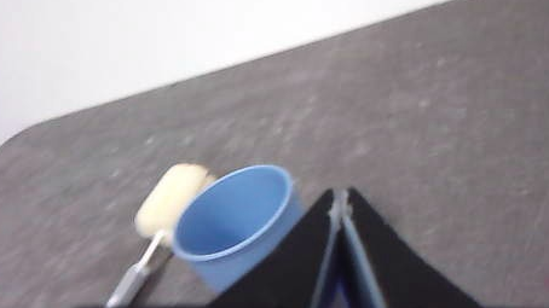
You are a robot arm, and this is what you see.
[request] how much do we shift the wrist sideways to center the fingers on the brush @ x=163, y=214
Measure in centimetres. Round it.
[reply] Left by 17 cm.
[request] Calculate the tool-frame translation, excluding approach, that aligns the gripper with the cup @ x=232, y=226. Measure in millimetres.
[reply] Left by 75 mm, down by 149 mm.
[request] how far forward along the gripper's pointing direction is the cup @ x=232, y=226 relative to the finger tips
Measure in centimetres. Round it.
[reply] About 21 cm.
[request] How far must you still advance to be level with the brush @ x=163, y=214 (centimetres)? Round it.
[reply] About 33 cm.
